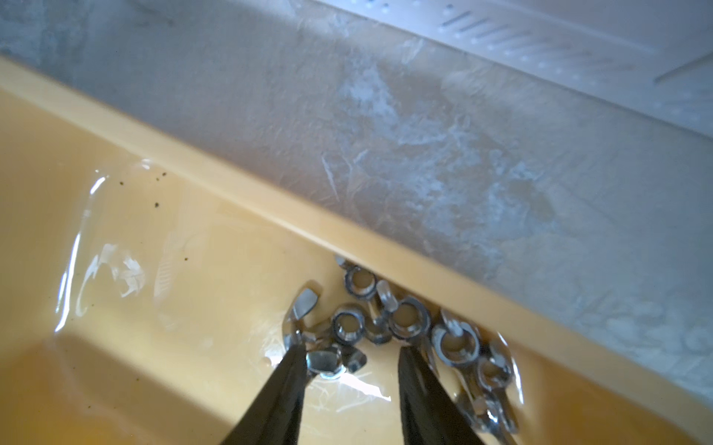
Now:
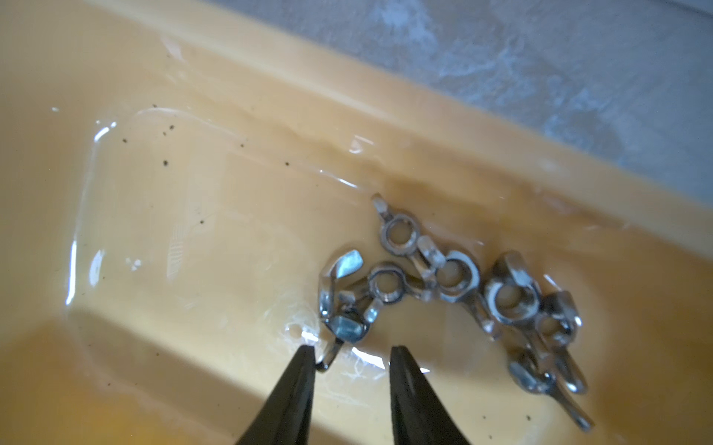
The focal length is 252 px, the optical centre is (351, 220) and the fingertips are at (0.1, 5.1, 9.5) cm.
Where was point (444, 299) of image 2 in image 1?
[397, 340]
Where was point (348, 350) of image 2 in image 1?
[315, 382]
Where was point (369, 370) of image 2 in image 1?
[333, 403]
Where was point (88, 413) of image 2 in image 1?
[67, 435]
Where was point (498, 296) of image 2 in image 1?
[443, 340]
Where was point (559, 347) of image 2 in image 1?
[498, 388]
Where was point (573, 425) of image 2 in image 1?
out of view
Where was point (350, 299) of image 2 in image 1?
[311, 340]
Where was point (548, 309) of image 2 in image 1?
[486, 353]
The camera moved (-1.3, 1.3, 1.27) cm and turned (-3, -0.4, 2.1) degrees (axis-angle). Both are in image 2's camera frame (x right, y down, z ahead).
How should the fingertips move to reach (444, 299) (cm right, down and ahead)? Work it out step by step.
In image 1: (397, 340)
Lens distortion: small
Corrected for the turn = (397, 340) rotated by (3, 0.4, -2.1) degrees = (402, 323)
Parallax in x = 402 − 444 = -42 px
Pixels from centre = 402 − 351 = 51 px
Depth = (focal length × move right − pixels from centre × move ahead) ÷ parallax = (252 × (-1.3) − 51 × 1.27) ÷ (-42) = (-327.6 − 64.77) ÷ (-42) = -392.37 ÷ (-42) = 9.3 cm
Right of the camera ≈ 3.5 cm
Down from the camera ≈ 2.7 cm
From the fingertips = (right, down, depth) − fingertips = (3.5, 2.7, 9.3) − (0.1, 5.1, 9.5) = (3.4, -2.4, -0.2) cm
Between the fingers? no
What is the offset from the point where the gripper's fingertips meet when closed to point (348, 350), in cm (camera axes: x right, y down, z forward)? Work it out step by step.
In image 1: (315, 382)
Lens distortion: small
Corrected for the turn = (315, 382) rotated by (3, 0.4, -2.1) degrees = (323, 365)
Parallax in x = 323 − 348 = -25 px
Pixels from centre = 323 − 351 = -28 px
Depth = (focal length × move right − pixels from centre × move ahead) ÷ parallax = (252 × (-1.3) − (-28) × 1.27) ÷ (-25) = (-327.6 − (-35.56)) ÷ (-25) = -292.04 ÷ (-25) = 11.7 cm
Right of the camera ≈ -0.1 cm
Down from the camera ≈ 5.6 cm
From the fingertips = (right, down, depth) − fingertips = (-0.1, 5.6, 11.7) − (0.1, 5.1, 9.5) = (-0.2, 0.5, 2.2) cm
Between the fingers? no
